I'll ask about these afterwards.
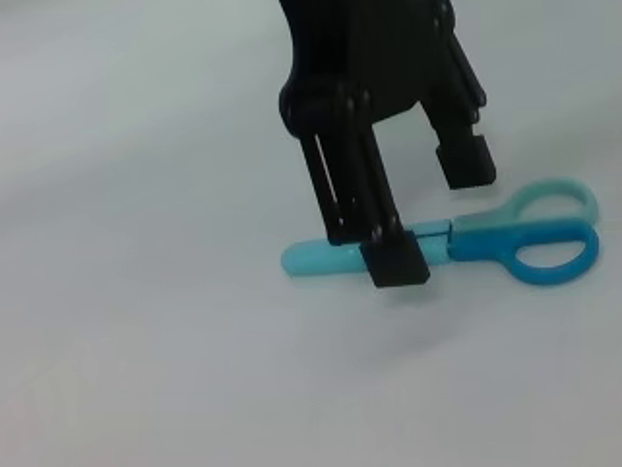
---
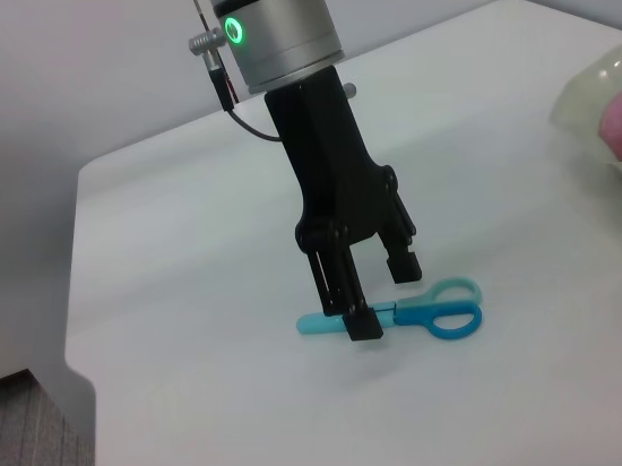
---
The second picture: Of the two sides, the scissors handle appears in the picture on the right.
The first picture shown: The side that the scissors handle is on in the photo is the right.
